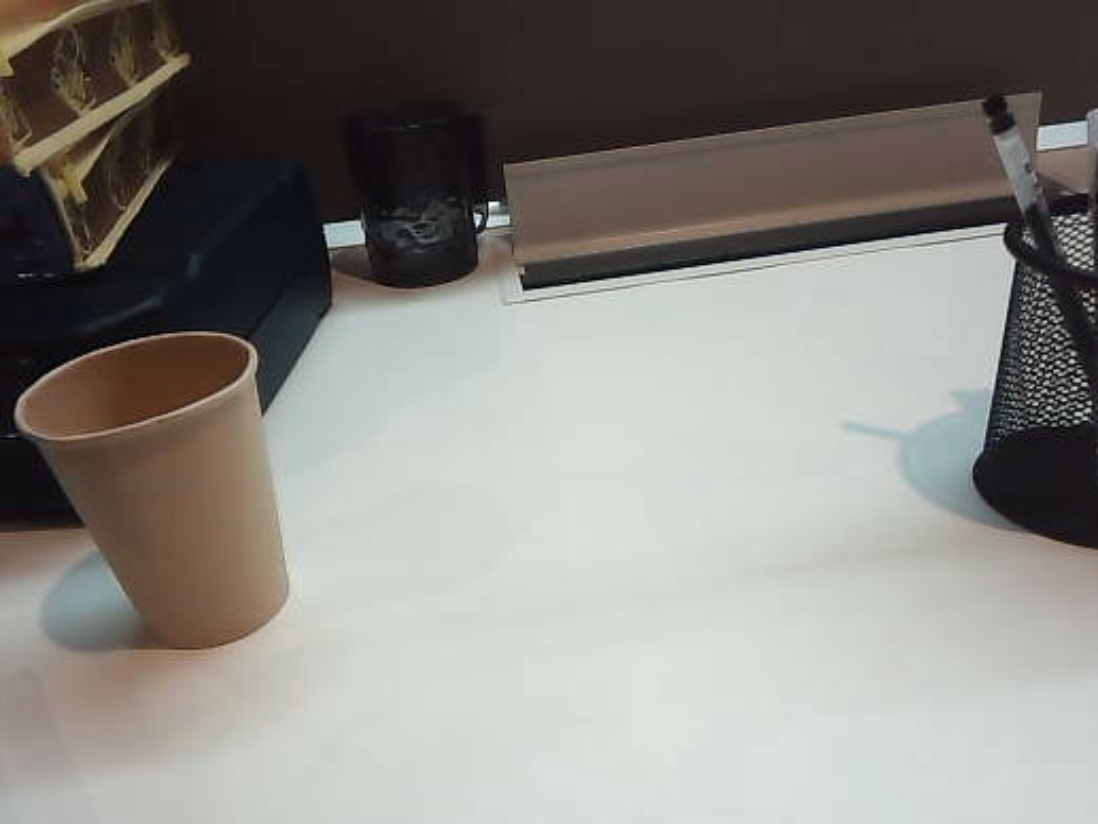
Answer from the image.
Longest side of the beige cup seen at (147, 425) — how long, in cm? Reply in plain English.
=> Around 10.7 cm, longest side.
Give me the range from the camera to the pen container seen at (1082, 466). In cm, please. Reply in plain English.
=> I'd say 33.1 cm.
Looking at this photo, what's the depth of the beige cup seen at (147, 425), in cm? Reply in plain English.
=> Roughly 28.9 cm from the viewpoint.
